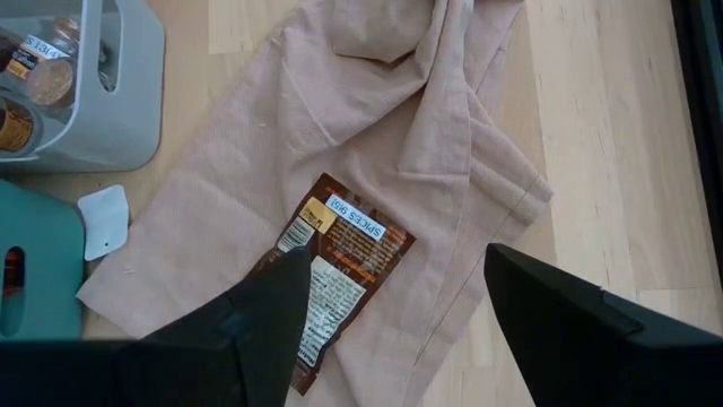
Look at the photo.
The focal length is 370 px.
1. Tell me if the tool tip is pointed at the packet at 357,242 with no more than 4 centimeters of miss.
no
2. how far ahead along the gripper direction is the beige-pink cloth at 359,102
Tell me briefly.
Looks like 15.6 centimeters.
3. What lateral and vertical jog brings the TCP onto the line toward the beige-pink cloth at 359,102? Answer in a sentence.
Move 1.2 centimeters to the left and 3.2 centimeters up to align with the beige-pink cloth at 359,102.
